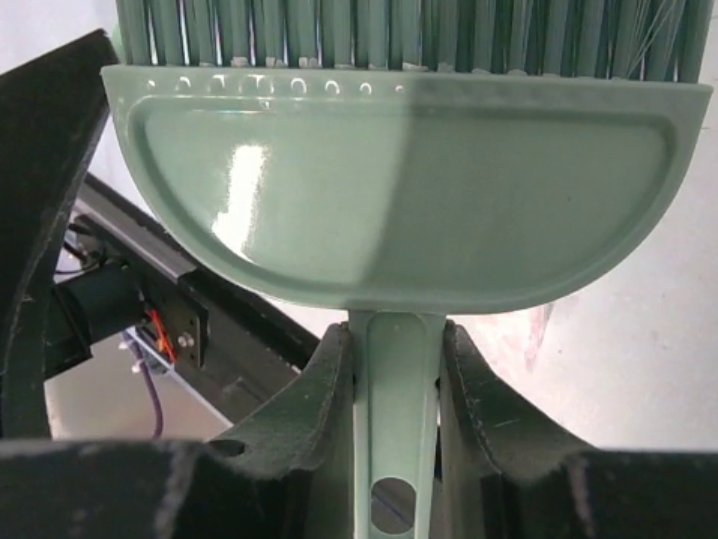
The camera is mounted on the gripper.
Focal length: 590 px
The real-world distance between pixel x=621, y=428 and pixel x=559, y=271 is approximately 8.2 inches.
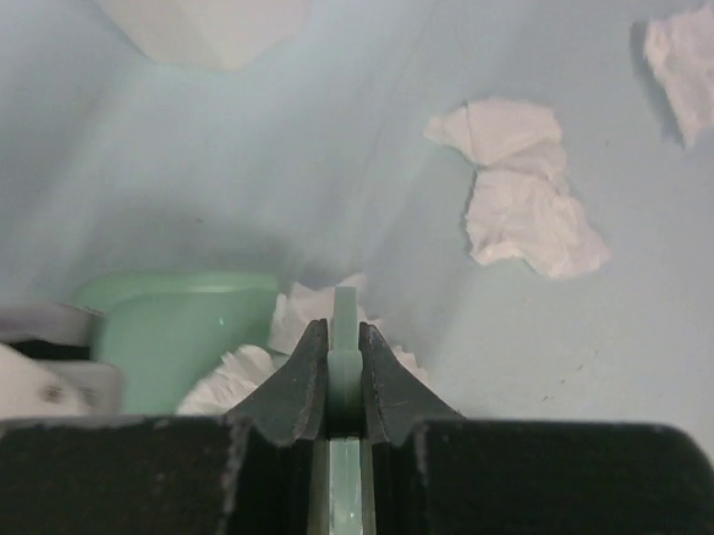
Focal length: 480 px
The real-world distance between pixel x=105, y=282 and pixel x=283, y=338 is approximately 4.9 inches.
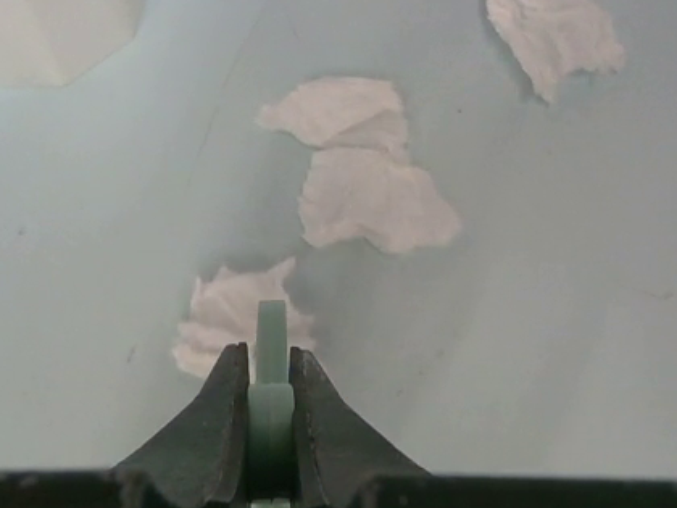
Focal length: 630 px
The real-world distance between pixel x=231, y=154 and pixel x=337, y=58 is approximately 3.9 inches.
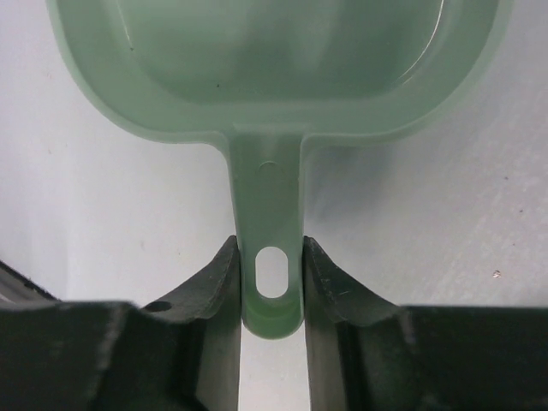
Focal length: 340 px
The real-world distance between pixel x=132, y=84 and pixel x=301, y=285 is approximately 4.1 inches.
